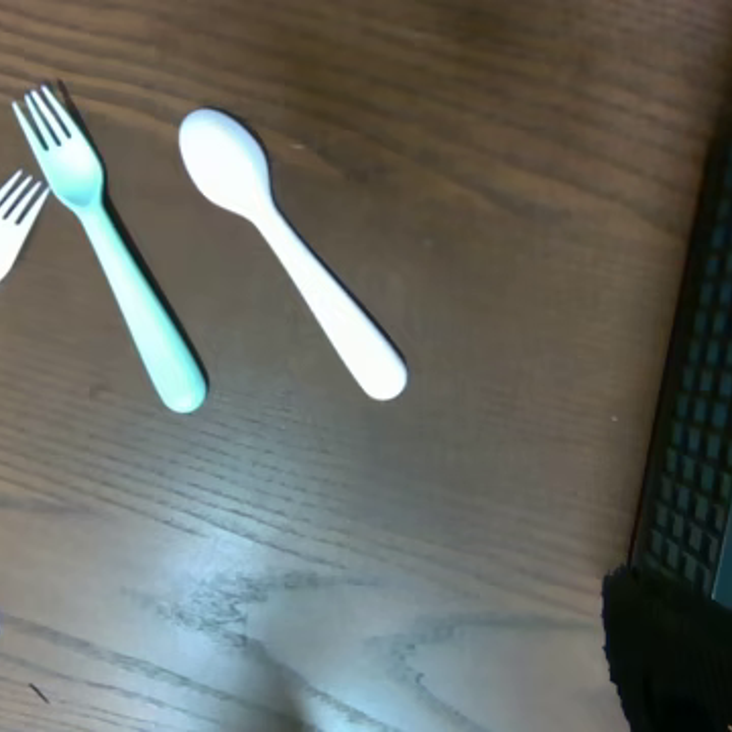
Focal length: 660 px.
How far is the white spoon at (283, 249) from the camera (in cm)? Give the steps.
Real size ≈ 16.0 cm
Edge pixels: (192, 112), (384, 400)
Size in pixels = √((384 - 192)² + (400 - 112)²) = 346 px
Distance from the camera = focal length × real size / size in pixels = 660 × 16.0 / 346 = 30.5 cm
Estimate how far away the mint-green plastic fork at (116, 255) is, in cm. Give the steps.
Real size ≈ 16.7 cm
Edge pixels: (33, 89), (193, 409)
Size in pixels = √((193 - 33)² + (409 - 89)²) = 358 px
Distance from the camera = focal length × real size / size in pixels = 660 × 16.7 / 358 = 30.8 cm
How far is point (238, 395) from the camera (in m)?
0.31
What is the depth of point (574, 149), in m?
0.30
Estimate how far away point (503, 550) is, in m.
0.31
